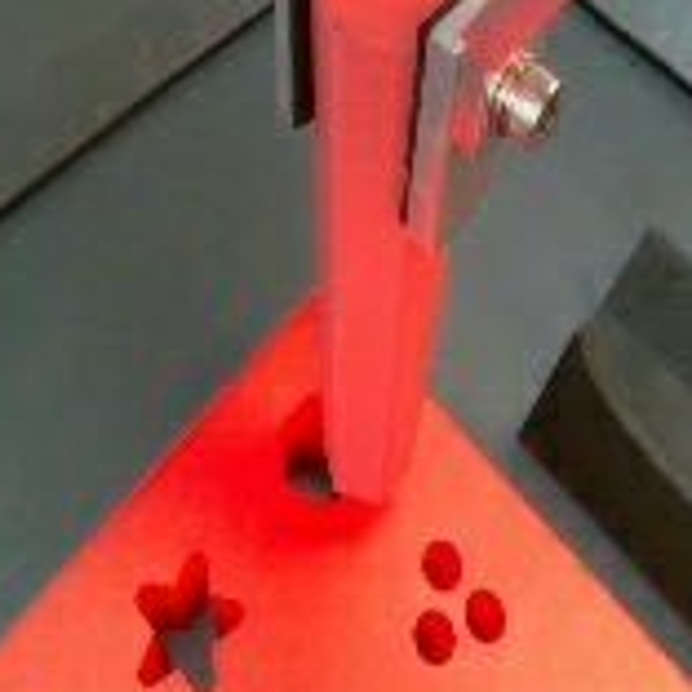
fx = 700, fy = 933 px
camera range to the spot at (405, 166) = 0.14m
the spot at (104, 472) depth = 0.31m
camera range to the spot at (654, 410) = 0.35m
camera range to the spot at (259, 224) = 0.37m
